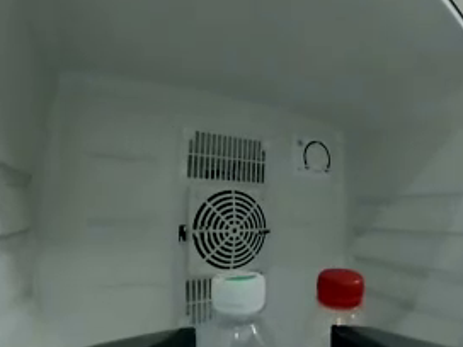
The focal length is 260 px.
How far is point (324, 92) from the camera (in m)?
0.245
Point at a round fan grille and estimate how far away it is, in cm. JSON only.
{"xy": [230, 221], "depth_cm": 25.4}
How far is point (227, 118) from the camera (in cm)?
26.4
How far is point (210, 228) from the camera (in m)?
0.243
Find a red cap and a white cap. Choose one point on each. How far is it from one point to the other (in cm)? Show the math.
Red cap: at (339, 288), depth ≈ 15.8 cm
White cap: at (237, 293), depth ≈ 13.9 cm
Difference across the image ≈ 6.3 cm
Depth difference = 15.8 - 13.9 = 1.9 cm
Total distance = sqrt(difference across the image^2 + depth difference^2) = sqrt(6.3^2 + 1.9^2) = 6.6 cm
